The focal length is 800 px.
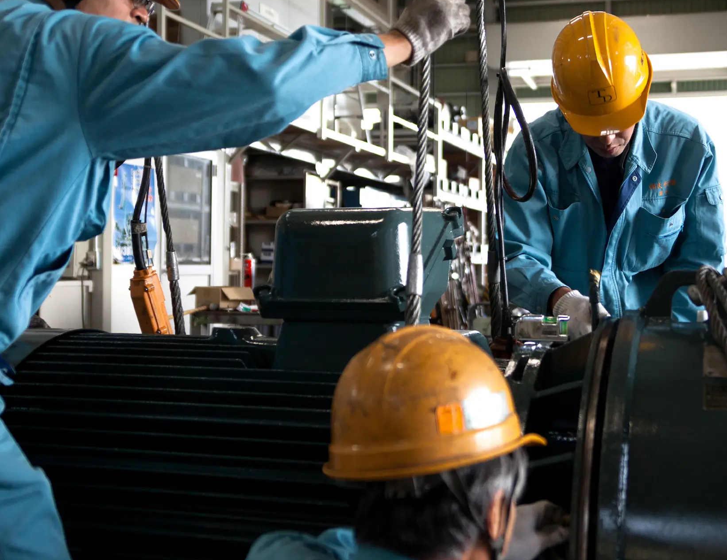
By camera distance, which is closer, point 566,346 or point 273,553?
point 273,553

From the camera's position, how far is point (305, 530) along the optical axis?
1.37 m

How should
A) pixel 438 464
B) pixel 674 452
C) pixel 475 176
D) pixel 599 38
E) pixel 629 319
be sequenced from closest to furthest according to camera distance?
pixel 438 464, pixel 674 452, pixel 629 319, pixel 599 38, pixel 475 176

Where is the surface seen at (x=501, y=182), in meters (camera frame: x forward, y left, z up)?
(1.74, -0.30, 0.21)

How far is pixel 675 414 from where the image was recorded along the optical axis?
106 cm

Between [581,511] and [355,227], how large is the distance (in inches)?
30.1

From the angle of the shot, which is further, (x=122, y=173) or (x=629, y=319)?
(x=122, y=173)

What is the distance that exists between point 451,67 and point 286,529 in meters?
11.4

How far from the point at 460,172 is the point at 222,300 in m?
4.62

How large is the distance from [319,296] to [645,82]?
3.78 feet

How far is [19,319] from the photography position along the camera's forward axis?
120 cm

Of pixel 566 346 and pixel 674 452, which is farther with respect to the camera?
pixel 566 346

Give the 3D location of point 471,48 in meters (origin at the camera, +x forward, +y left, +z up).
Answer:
(11.79, -1.57, 3.37)

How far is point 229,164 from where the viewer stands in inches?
254

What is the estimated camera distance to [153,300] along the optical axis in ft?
8.41

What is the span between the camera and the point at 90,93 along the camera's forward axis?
1.19m

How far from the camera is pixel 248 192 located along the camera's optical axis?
7685 mm

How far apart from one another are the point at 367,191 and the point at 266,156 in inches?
60.2

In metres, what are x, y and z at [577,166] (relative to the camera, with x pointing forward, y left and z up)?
(2.42, -0.64, 0.34)

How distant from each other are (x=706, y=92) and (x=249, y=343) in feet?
36.9

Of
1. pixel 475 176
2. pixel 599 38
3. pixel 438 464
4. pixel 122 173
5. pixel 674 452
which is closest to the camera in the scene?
pixel 438 464

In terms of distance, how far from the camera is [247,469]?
56.9 inches

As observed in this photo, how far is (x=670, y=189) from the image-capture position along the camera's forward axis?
2.37 m
